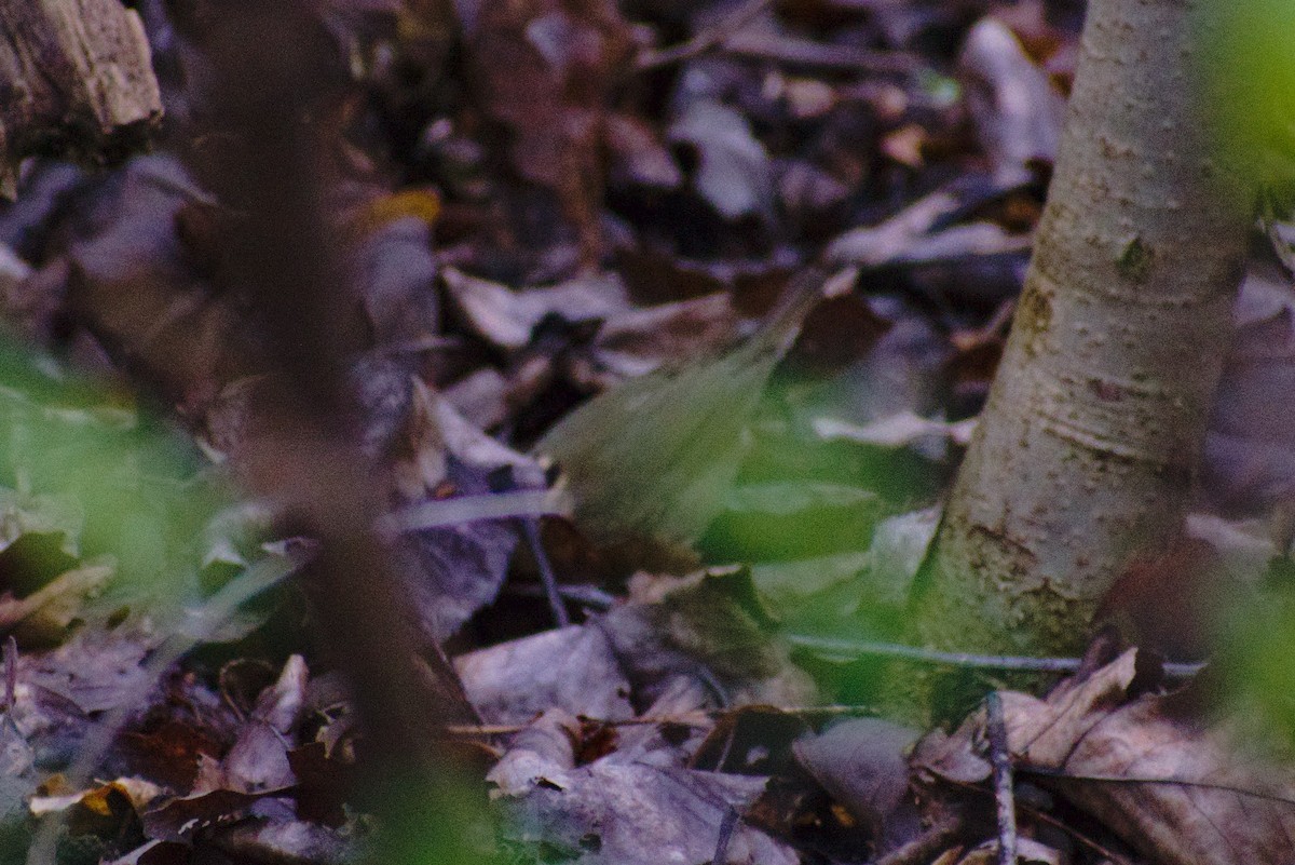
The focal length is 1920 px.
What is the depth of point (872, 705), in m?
0.607
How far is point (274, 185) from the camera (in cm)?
33.0
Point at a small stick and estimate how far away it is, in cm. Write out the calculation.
Location: (963, 657)
Edge pixels: (788, 637), (1203, 668)
Apparent size = √((1203 - 788)² + (668 - 637)²) = 416 px
Physical size ≈ 13.0 cm
Depth = focal length × physical size / apparent size = 1920 × 13.0 / 416 = 60.0 cm
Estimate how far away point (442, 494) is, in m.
0.682
